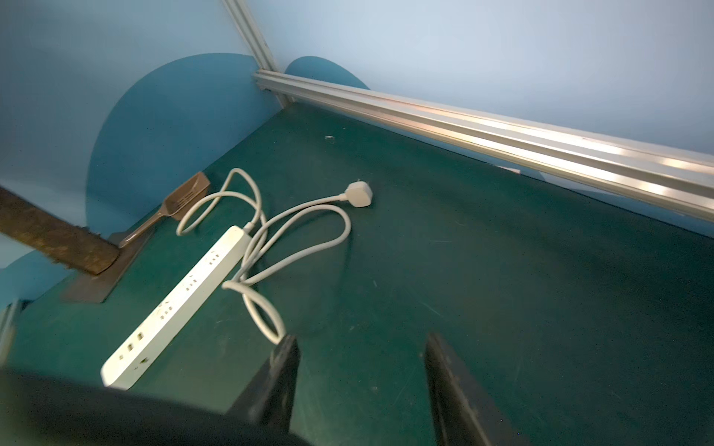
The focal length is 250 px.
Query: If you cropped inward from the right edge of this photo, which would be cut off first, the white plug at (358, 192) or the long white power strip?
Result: The white plug
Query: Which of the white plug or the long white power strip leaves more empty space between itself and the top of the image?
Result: The long white power strip
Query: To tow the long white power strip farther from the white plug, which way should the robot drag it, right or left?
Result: Left
